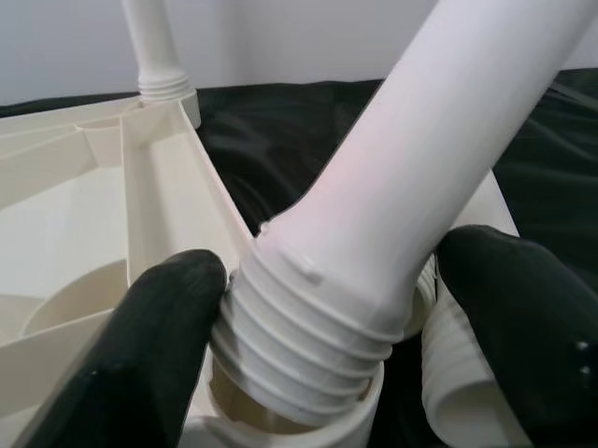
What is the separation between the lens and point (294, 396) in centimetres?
7.7

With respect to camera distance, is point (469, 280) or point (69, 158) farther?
point (69, 158)

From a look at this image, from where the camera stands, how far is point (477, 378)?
87 mm

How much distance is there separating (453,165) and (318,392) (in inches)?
2.11

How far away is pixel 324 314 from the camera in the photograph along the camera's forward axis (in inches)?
2.92

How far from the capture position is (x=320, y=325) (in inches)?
2.94

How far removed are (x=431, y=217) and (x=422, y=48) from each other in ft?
0.119

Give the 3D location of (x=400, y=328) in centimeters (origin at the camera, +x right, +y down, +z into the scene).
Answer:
(2.1, 2.3, 7.9)

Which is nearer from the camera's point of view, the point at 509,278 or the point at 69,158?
the point at 509,278

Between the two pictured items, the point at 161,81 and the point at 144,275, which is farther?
the point at 161,81

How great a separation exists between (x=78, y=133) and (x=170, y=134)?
7.5 centimetres

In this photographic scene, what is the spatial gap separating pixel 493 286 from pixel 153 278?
0.067m

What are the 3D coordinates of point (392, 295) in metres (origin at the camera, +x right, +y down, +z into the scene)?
(0.019, 0.015, 0.078)

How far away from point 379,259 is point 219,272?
38 mm

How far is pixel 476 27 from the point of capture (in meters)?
0.074

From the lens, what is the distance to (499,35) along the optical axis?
73mm

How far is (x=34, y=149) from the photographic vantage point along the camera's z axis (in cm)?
29.5

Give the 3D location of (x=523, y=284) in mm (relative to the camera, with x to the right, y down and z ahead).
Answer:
(40, 11, 67)

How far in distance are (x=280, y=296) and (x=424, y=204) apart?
0.112 ft

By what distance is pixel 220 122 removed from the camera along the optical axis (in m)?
0.427

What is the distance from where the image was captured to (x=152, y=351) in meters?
0.060
